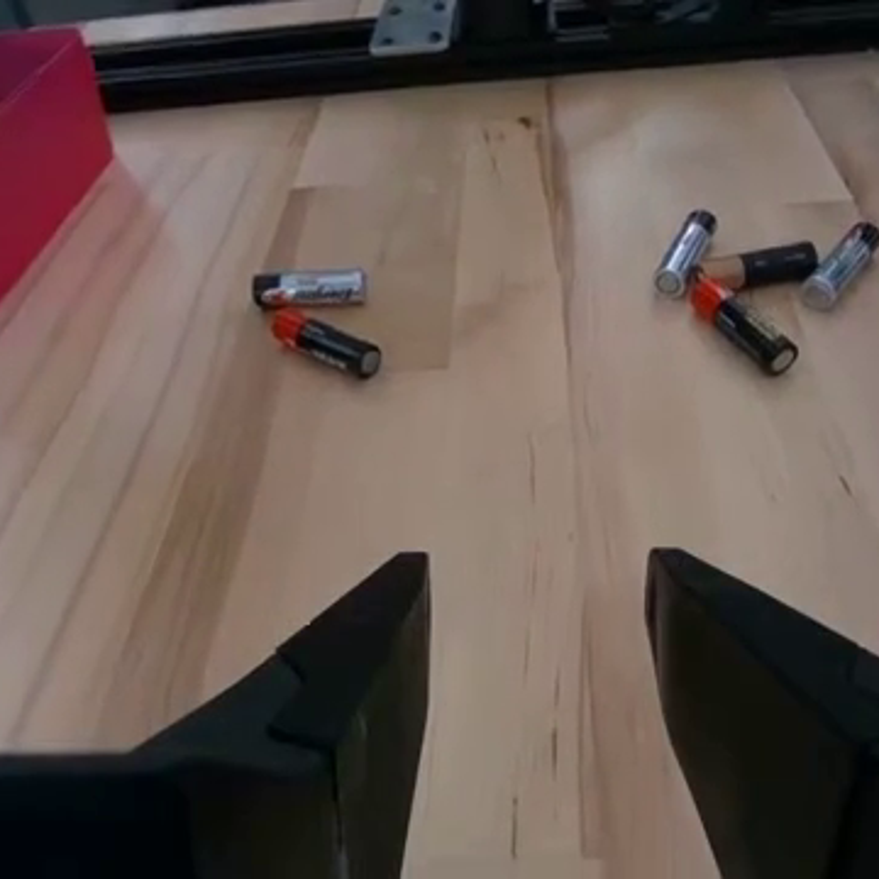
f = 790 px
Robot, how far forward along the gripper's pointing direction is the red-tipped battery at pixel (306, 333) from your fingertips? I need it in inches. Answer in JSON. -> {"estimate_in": 8.5}
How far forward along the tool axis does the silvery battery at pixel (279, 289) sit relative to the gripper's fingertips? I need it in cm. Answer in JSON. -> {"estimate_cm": 24.6}
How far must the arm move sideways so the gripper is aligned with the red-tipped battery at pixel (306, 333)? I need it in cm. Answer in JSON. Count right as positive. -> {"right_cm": -7.7}
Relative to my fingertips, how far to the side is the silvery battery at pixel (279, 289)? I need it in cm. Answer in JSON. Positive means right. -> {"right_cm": -9.4}
